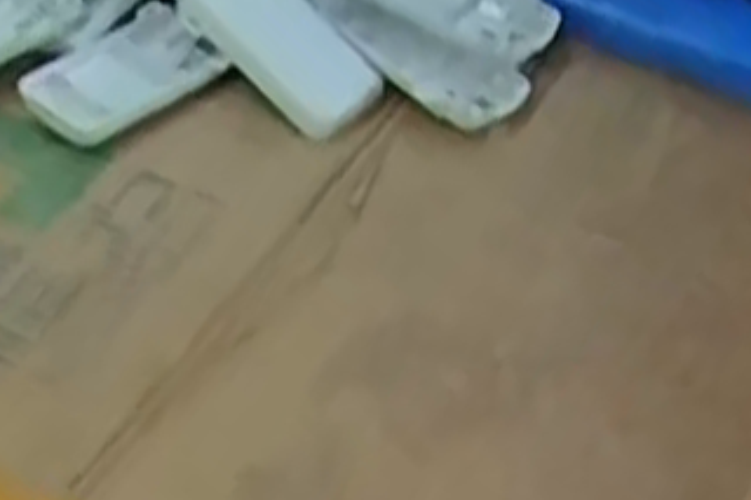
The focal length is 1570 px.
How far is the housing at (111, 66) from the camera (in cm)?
63.5
